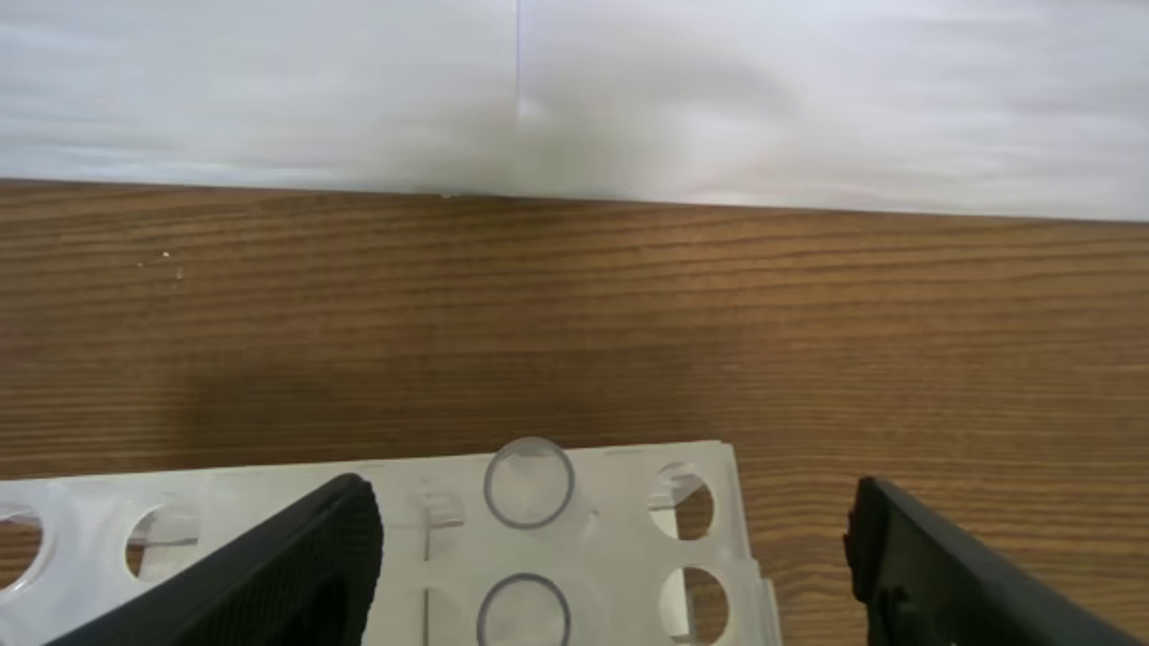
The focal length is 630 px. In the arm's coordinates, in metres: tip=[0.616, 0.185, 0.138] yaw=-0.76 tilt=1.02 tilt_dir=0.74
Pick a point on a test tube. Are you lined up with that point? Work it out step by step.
Test tube: pixel (527, 485)
Spot straight below the gripper: (586, 567)
Offset right in the image ~ -0.015 m
Offset up in the image ~ 0.017 m
Image right, in the arm's axes = (cos(yaw), sin(yaw)) = (cos(-0.76), sin(-0.76)) = (0.725, -0.689)
Image up, in the arm's axes = (-sin(yaw), cos(yaw)) = (0.689, 0.725)
Move = offset right * image right + offset up * image up = -0.015 * (0.725, -0.689) + 0.017 * (0.689, 0.725) = (0.001, 0.023) m
Target = tip + move = (0.616, 0.185) + (0.001, 0.023) = (0.617, 0.208) m
Distance to move = sqrt(0.001**2 + 0.023**2) = 0.023 m
Lined up (within 0.02 m)? 0.023 >= 0.02, so no
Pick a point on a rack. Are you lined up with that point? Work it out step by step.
Rack: pixel (606, 556)
Spot straight below the gripper: (586, 567)
Offset right in the image ~ 0.004 m
Offset up in the image ~ 0.003 m
Image right, in the arm's axes = (cos(yaw), sin(yaw)) = (cos(-0.76), sin(-0.76)) = (0.725, -0.689)
Image up, in the arm's axes = (-sin(yaw), cos(yaw)) = (0.689, 0.725)
Move = offset right * image right + offset up * image up = 0.004 * (0.725, -0.689) + 0.003 * (0.689, 0.725) = (0.005, -0.001) m
Target = tip + move = (0.616, 0.185) + (0.005, -0.001) = (0.621, 0.184) m
Distance to move = sqrt(0.005**2 + (-0.001)**2) = 0.005 m
Lined up (within 0.02 m)? 0.005 < 0.02, so yes
